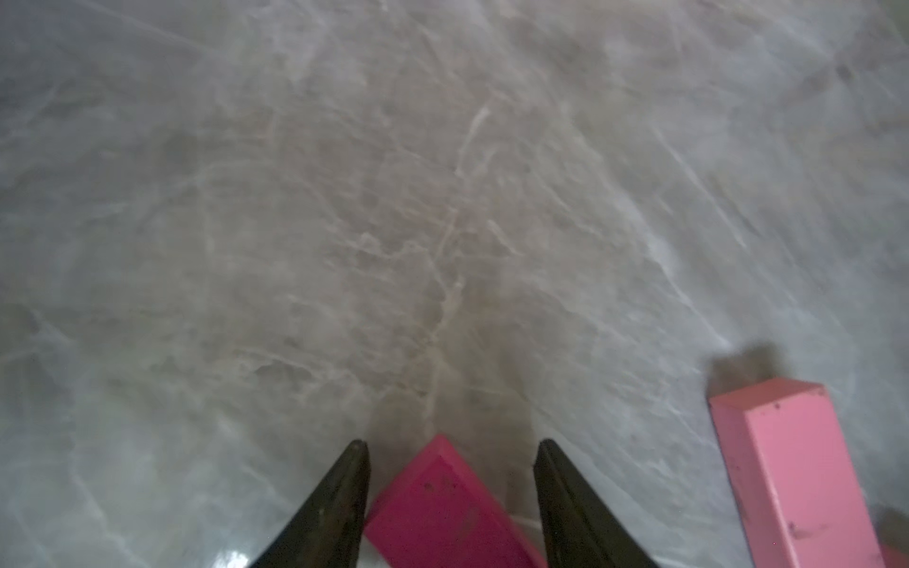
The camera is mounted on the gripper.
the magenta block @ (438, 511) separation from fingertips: 1.3 centimeters
